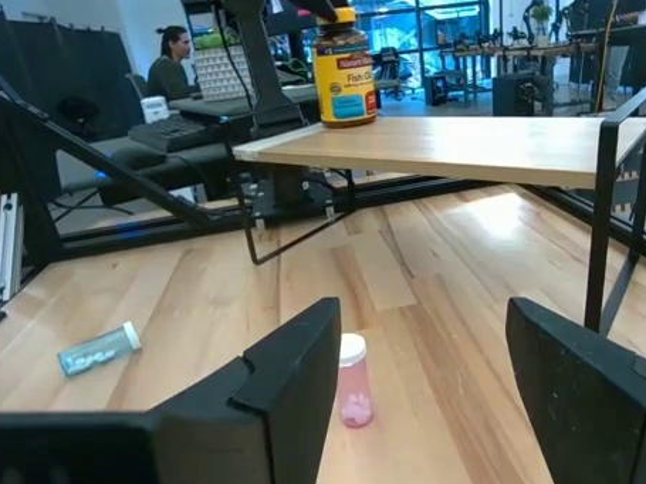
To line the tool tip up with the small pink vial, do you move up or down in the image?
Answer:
down
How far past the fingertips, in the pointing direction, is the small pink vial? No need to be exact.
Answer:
6 inches
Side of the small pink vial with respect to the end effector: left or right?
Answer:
left
